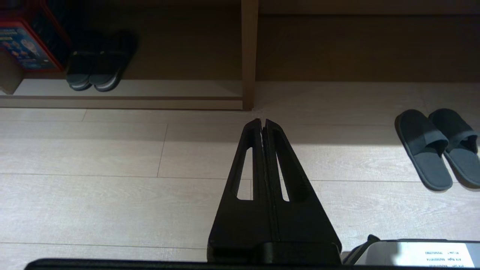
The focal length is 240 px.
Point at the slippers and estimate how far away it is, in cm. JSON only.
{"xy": [437, 150], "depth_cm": 75.2}
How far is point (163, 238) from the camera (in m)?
0.666
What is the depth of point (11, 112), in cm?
87.8
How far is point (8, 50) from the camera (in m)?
0.784
